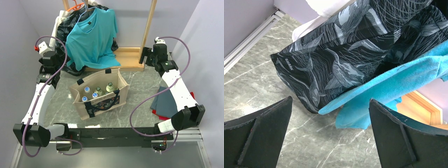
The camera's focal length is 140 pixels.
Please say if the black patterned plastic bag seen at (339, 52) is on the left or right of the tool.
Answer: Right.
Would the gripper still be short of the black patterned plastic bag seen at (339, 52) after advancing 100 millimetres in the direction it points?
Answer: No.
